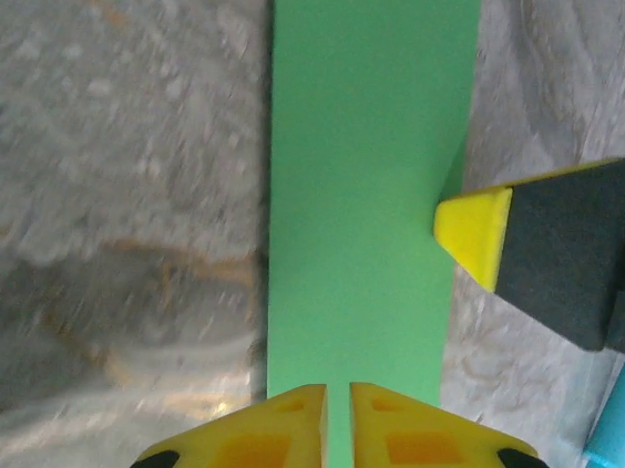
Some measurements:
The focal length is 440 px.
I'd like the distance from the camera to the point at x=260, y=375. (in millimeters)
Around 129 mm.

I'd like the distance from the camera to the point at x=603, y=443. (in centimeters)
About 37.0 cm.

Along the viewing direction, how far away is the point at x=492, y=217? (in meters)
About 0.136 m from the camera.

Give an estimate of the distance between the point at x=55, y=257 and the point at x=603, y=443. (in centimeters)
Just about 45.7 cm.

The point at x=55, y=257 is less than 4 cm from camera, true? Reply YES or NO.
NO

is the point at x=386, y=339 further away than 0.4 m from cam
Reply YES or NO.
NO

